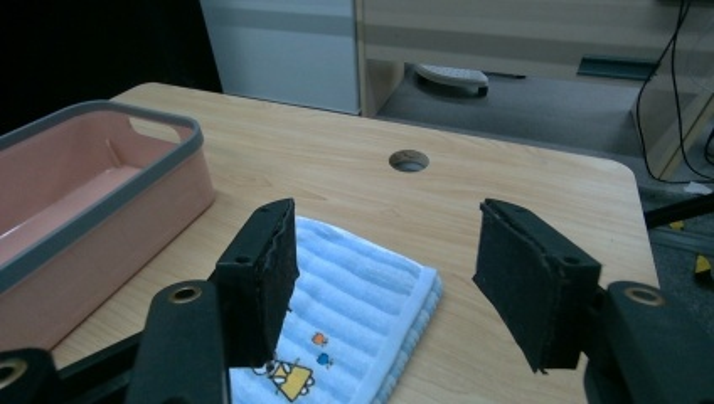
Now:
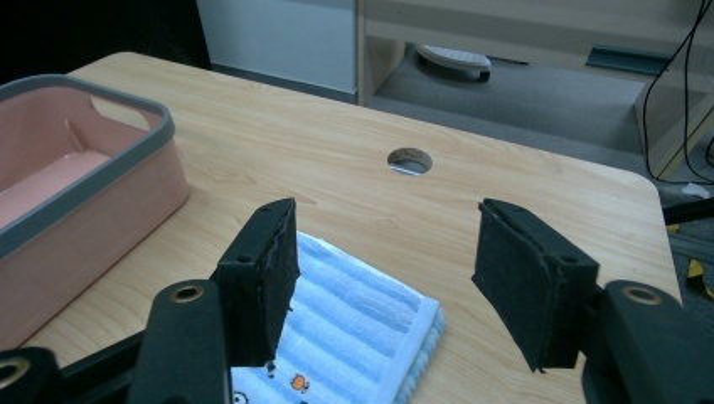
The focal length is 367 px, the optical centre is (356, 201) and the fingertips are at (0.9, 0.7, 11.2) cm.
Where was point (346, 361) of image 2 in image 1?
[358, 320]
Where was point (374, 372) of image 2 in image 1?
[383, 328]
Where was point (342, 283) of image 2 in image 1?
[352, 259]
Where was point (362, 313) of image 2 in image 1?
[371, 283]
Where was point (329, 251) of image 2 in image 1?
[340, 234]
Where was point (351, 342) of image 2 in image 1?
[361, 306]
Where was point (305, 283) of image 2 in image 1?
[320, 261]
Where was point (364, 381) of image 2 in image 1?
[374, 335]
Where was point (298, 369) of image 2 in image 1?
[318, 328]
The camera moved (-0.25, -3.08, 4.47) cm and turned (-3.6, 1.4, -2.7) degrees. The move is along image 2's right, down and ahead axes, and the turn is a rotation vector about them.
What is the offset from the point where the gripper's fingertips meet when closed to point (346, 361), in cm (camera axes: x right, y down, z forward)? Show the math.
Same point in image 1: (358, 320)
Lens distortion: small
With the camera's turn undone = (358, 320) rotated by (3.6, -1.4, 2.7) degrees = (344, 295)
Shift in y = 295 - 361 = -66 px
Pixels from centre = 295 - 201 = 94 px
Depth = (focal length * move down - pixels from centre * move ahead) / shift = (367 * (-3.08) - 94 * 4.47) / (-66) = (-1130.36 - 420.18) / (-66) = -1550.54 / (-66) = 23.5 cm
Right of the camera = (x - centre x) * depth / focal length = (346 - 356) * 23.5 / 367 = -0.6 cm
Down from the camera = (y - centre y) * depth / focal length = (361 - 201) * 23.5 / 367 = 10.2 cm
Offset = (right, down, depth) - fingertips = (-0.6, 10.2, 23.5) - (0.9, 0.7, 11.2) = (-1.5, 9.5, 12.3) cm
Between the fingers? no
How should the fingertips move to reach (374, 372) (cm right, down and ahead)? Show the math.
Same point in image 1: (383, 328)
Lens distortion: small
With the camera's turn undone = (383, 328) rotated by (3.6, -1.4, 2.7) degrees = (368, 303)
Shift in y = 303 - 372 = -69 px
Pixels from centre = 303 - 201 = 102 px
Depth = (focal length * move down - pixels from centre * move ahead) / shift = (367 * (-3.08) - 102 * 4.47) / (-69) = (-1130.36 - 455.94) / (-69) = -1586.3 / (-69) = 23.0 cm
Right of the camera = (x - centre x) * depth / focal length = (374 - 356) * 23.0 / 367 = 1.1 cm
Down from the camera = (y - centre y) * depth / focal length = (372 - 201) * 23.0 / 367 = 10.7 cm
Offset = (right, down, depth) - fingertips = (1.1, 10.7, 23.0) - (0.9, 0.7, 11.2) = (0.2, 10.0, 11.8) cm
Between the fingers? no
